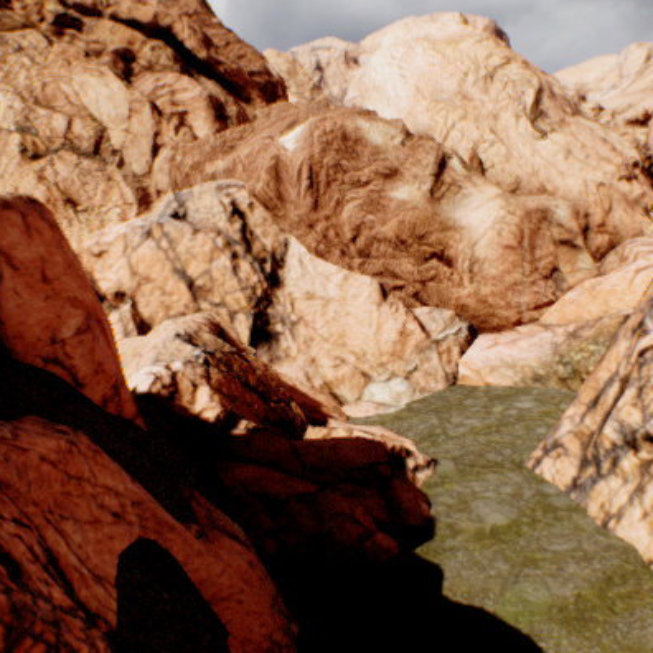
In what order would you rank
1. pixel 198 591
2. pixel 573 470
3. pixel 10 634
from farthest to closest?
pixel 573 470, pixel 198 591, pixel 10 634

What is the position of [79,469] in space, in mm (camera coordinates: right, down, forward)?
(-2980, 1744, 6458)

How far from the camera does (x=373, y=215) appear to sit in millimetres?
27315

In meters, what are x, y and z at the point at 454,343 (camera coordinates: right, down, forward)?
(6.46, 0.91, 26.26)

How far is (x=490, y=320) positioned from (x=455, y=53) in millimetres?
17608

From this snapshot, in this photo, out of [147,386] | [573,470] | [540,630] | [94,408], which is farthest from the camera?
[147,386]

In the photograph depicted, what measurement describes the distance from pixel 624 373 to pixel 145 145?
32.9 meters

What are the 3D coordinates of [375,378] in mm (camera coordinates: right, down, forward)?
(2355, 2519, 24990)

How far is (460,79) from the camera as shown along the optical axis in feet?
109

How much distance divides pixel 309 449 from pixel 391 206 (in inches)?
607

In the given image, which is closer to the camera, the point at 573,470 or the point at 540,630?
the point at 540,630

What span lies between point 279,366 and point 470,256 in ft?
36.7

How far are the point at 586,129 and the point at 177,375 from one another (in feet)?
104

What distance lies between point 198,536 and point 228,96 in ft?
139

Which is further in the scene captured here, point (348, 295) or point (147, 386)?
point (348, 295)

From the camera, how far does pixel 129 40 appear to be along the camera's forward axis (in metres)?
40.4

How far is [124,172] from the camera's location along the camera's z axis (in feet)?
114

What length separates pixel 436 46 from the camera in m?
36.1

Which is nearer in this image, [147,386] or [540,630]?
[540,630]

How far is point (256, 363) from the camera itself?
2312 centimetres

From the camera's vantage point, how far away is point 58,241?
32.2 feet

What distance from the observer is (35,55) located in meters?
35.0

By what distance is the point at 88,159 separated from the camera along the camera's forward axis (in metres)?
34.0
